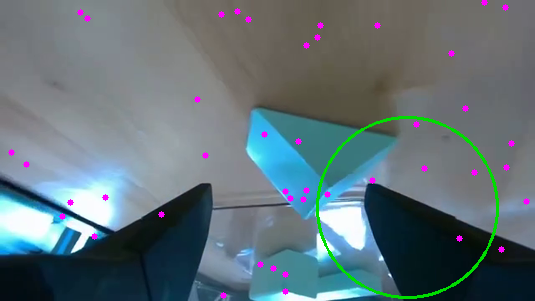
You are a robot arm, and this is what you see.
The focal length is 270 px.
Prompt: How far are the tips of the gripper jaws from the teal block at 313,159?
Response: 24 millimetres.

